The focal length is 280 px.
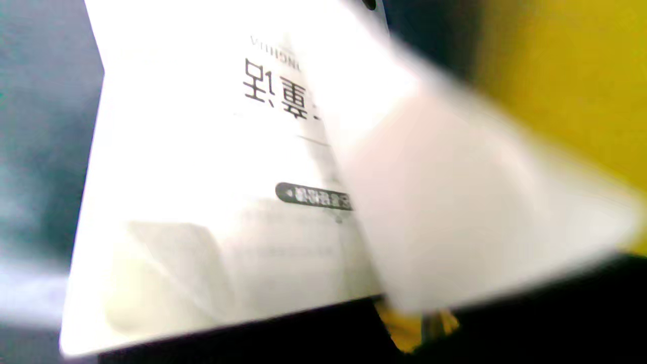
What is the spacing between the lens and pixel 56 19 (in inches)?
3.95

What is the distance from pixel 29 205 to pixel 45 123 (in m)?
0.031

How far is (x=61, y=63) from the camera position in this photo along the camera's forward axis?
0.334 feet

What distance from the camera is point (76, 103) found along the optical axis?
4.14 inches

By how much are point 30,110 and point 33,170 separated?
21 mm

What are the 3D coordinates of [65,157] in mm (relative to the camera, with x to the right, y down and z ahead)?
(-94, -9, 104)

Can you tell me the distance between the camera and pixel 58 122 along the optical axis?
0.102m

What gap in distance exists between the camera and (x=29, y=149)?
0.098 meters

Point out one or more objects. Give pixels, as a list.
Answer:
- yellow school bag (565, 76)

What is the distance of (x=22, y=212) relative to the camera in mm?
98

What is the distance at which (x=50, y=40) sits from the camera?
100 mm

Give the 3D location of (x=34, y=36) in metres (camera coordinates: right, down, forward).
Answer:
(-0.099, -0.052, 0.096)

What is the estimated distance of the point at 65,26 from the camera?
0.335 feet

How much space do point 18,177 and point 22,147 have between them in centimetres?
1.1
